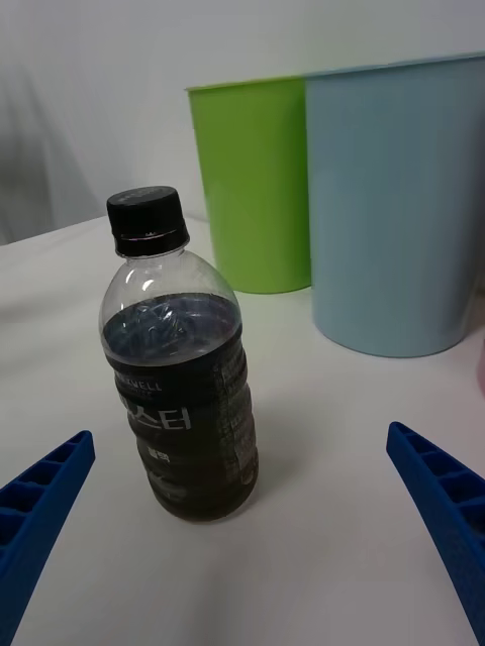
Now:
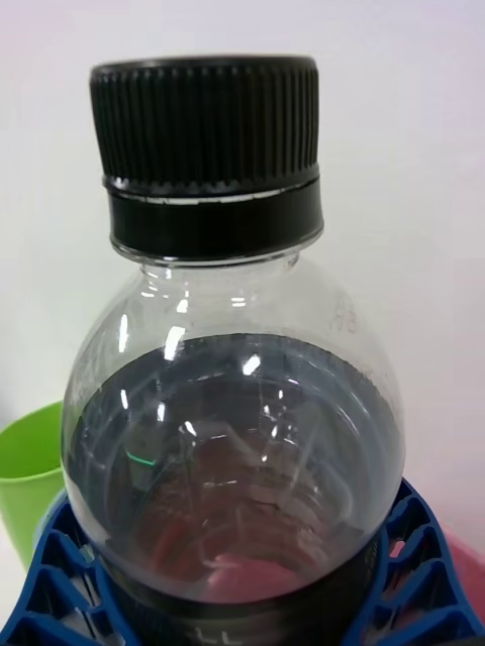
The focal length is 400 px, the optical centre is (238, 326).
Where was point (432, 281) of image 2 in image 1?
out of view
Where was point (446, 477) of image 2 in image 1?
out of view
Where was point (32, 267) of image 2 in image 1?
out of view
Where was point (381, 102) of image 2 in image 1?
out of view
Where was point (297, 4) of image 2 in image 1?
out of view
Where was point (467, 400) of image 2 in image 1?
out of view
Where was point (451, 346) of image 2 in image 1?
out of view
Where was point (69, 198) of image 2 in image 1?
out of view
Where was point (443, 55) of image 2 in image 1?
out of view
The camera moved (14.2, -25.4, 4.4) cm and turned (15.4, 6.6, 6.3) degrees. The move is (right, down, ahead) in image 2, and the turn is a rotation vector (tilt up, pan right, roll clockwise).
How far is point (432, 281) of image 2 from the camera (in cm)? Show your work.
Match in image 1: out of view, so can't triangulate
Depth ≈ 22.3 cm
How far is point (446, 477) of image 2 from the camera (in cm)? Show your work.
Match in image 1: out of view, so can't triangulate
Depth ≈ 25.7 cm
